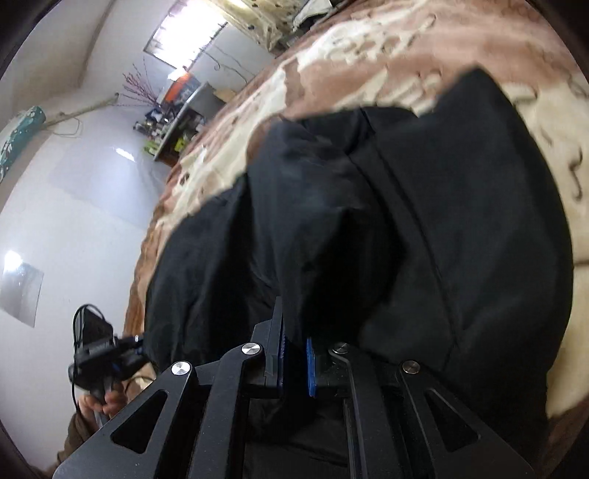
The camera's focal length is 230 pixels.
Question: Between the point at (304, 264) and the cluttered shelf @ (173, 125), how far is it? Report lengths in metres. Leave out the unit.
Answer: 1.968

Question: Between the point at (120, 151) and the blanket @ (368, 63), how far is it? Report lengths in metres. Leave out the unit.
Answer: 2.115

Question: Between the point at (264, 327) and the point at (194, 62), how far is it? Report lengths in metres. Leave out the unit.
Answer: 2.157

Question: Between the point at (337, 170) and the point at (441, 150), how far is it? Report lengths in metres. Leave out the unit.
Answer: 0.056

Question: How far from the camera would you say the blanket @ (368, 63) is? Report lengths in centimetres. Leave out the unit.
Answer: 27.7

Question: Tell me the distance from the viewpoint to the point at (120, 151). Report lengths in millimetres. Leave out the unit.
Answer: 1470

